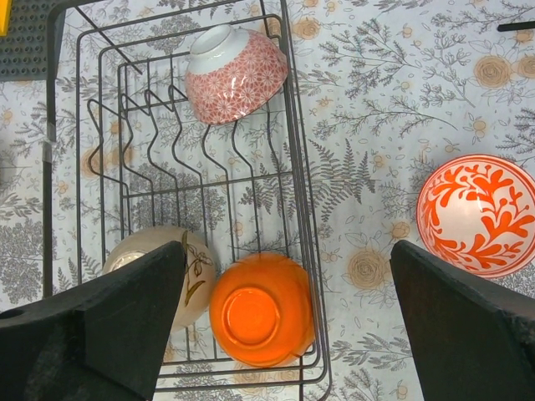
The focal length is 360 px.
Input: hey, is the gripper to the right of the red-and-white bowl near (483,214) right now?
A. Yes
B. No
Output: B.
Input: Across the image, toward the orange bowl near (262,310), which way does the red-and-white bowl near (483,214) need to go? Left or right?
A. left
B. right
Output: A.
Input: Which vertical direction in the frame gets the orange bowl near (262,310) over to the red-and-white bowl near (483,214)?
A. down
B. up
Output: B.
